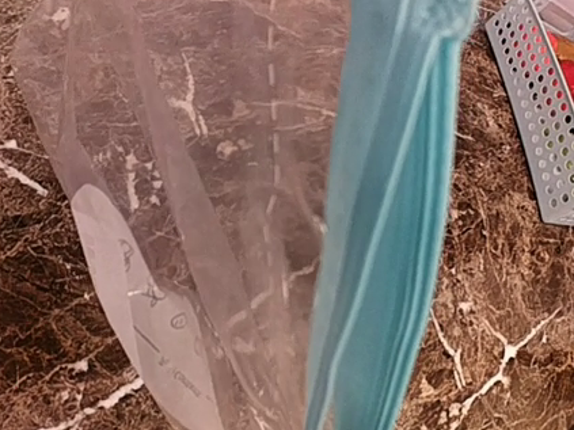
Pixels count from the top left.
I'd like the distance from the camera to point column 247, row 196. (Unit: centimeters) 30.7
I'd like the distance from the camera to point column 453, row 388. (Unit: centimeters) 32.5
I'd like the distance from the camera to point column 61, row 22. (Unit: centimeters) 29.0
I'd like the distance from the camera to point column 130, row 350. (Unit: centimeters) 24.4
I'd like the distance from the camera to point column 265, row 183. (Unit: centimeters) 31.5
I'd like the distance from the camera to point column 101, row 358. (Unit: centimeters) 23.5
